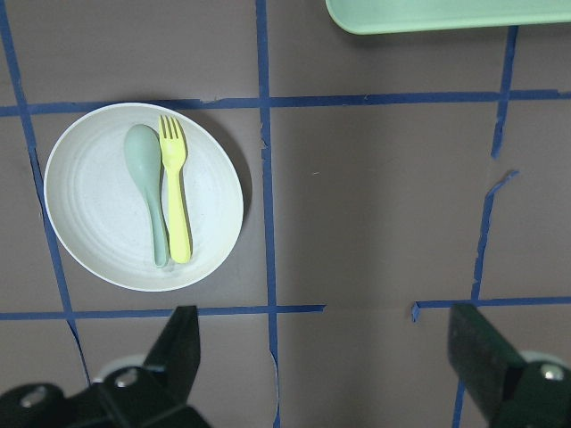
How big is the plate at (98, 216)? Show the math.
Physical size ≈ 19.8 cm
Edge pixels: (71, 125), (214, 268)
Size in the image = √((214 − 71)² + (268 − 125)²) = 202 px
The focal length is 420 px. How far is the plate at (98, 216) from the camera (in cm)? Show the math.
Distance from the camera = focal length × physical size ÷ size in the image = 420 × 19.8 ÷ 202 = 41.2 cm
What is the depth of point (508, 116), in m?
0.423
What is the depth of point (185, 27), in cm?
39.1
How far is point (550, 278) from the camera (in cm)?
48.5
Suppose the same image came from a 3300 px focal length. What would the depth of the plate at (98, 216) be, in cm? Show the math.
Distance from the camera = focal length × physical size ÷ size in the image = 3300 × 19.8 ÷ 202 = 323.5 cm
